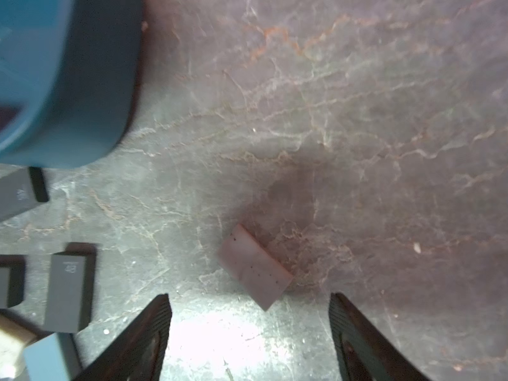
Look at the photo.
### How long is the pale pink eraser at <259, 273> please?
4.7 centimeters

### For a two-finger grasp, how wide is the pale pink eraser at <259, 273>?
2.5 centimeters

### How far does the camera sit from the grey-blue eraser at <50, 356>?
13.4 centimeters

